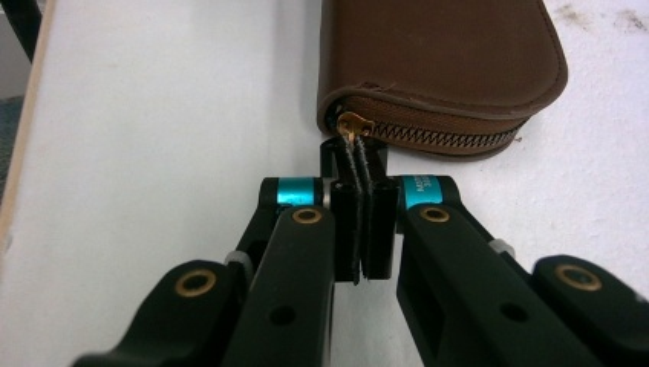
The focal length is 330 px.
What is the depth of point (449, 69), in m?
0.105
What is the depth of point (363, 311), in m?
0.095
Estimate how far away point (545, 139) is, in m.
0.132
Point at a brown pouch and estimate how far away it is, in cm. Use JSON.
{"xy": [440, 58], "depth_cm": 10.7}
